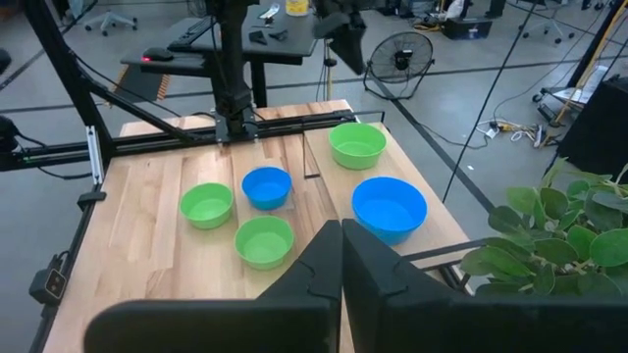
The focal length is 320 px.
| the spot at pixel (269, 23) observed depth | 1.36 m |
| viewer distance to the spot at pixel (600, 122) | 2.00 m |
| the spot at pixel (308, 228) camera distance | 0.72 m |
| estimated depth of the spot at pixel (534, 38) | 4.27 m |
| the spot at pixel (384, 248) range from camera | 0.08 m |
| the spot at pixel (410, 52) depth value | 2.78 m |
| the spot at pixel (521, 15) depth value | 4.98 m |
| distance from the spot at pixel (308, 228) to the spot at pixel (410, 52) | 2.55 m |
